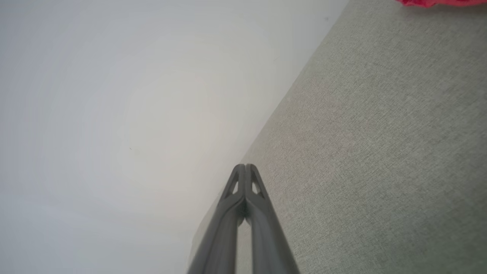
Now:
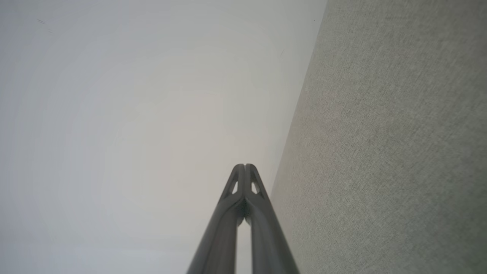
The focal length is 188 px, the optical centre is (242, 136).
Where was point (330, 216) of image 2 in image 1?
[279, 211]
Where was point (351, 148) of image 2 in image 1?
[314, 158]
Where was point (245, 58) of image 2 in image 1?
[242, 50]
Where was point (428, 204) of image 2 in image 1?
[361, 212]
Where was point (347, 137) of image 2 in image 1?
[313, 148]
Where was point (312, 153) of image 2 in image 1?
[279, 155]
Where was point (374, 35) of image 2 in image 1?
[360, 73]
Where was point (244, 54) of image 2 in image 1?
[242, 46]
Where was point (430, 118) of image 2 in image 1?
[382, 149]
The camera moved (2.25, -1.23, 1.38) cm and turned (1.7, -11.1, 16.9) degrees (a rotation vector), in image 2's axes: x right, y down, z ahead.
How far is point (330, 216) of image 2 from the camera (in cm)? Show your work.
Same point in image 1: (279, 211)
Lens distortion: small
With the camera's turn undone = (279, 211) rotated by (-1.7, 11.1, -16.9) degrees = (343, 202)
Parallax in y = 202 − 216 = -14 px
Pixels from centre = 202 − 136 = 66 px
Depth = (focal length × move down − pixels from centre × move ahead) / parallax = (188 × (-1.23) − 66 × 1.38) / (-14) = (-231.24 − 91.08) / (-14) = -322.32 / (-14) = 23.0 cm
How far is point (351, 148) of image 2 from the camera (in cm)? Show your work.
Same point in image 1: (314, 158)
Lens distortion: small
With the camera's turn undone = (314, 158) rotated by (-1.7, 11.1, -16.9) degrees = (364, 136)
Parallax in x = 364 − 351 = 13 px
Pixels from centre = 364 − 242 = 122 px
Depth = (focal length × move right − pixels from centre × move ahead) / parallax = (188 × 2.25 − 122 × 1.38) / 13 = (423 − 168.36) / 13 = 254.64 / 13 = 19.6 cm
